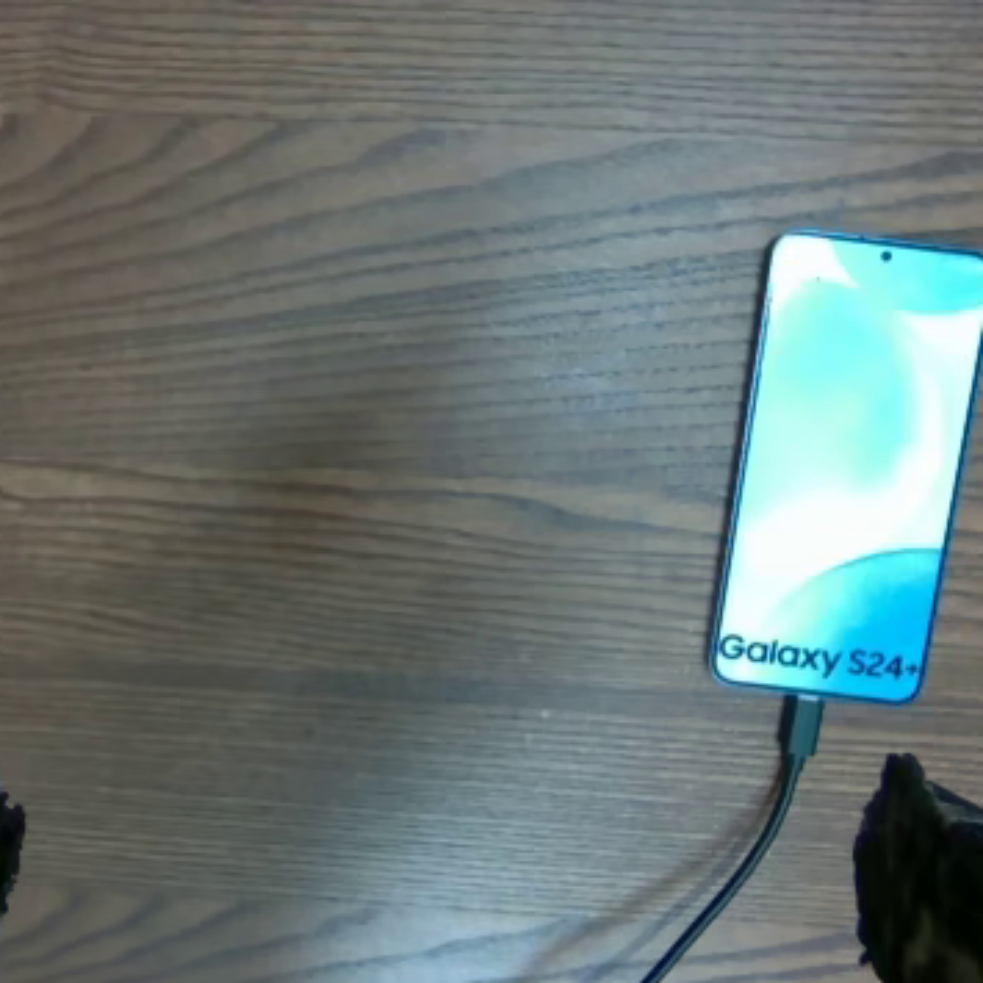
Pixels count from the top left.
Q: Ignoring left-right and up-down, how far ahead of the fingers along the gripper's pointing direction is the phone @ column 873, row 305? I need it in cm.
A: 23.0
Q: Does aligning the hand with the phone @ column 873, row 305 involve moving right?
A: Yes
